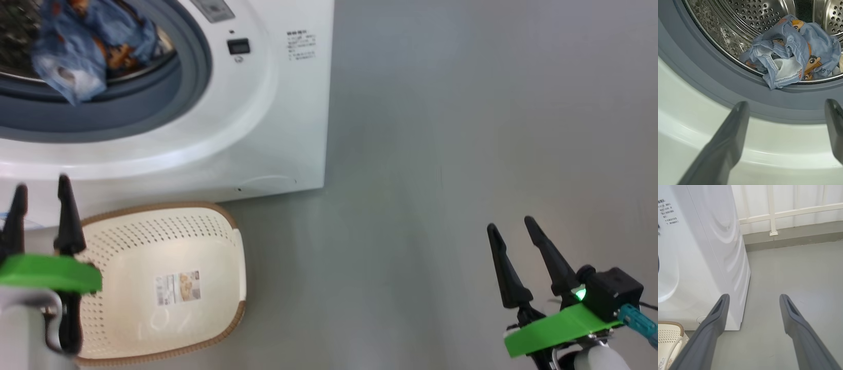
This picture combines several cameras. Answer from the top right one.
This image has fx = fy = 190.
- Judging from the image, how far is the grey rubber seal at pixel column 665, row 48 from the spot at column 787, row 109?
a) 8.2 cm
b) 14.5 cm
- b
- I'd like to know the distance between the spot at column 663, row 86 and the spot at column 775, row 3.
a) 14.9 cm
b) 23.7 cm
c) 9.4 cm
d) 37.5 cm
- d
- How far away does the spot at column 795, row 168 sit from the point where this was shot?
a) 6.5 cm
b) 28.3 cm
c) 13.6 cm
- b
